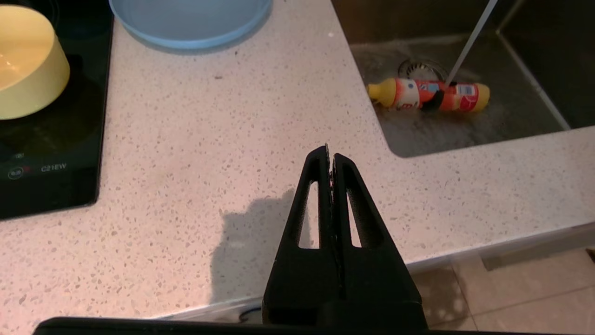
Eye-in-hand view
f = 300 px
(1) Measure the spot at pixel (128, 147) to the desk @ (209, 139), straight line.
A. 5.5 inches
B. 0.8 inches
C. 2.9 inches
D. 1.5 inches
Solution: C
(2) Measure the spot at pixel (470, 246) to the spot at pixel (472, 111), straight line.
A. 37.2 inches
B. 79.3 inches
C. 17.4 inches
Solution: C
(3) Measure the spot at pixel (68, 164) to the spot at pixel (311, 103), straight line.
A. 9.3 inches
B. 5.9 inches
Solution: A
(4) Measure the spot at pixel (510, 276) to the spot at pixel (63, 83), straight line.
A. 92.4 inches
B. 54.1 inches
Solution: B
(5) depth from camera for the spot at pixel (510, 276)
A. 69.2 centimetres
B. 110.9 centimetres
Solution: B
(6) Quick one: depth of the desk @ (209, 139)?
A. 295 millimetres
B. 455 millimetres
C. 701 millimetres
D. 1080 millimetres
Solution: A
